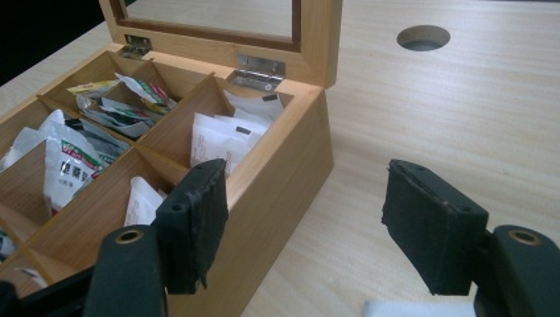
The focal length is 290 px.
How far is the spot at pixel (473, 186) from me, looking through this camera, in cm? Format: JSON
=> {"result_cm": 18}
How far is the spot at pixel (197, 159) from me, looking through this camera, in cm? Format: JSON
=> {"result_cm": 19}
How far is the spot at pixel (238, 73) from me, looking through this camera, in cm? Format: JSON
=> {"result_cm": 19}
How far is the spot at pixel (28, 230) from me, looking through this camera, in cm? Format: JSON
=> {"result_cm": 16}
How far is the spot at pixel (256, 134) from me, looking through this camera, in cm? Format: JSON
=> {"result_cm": 17}
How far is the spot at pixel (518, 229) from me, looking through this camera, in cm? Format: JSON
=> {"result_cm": 7}
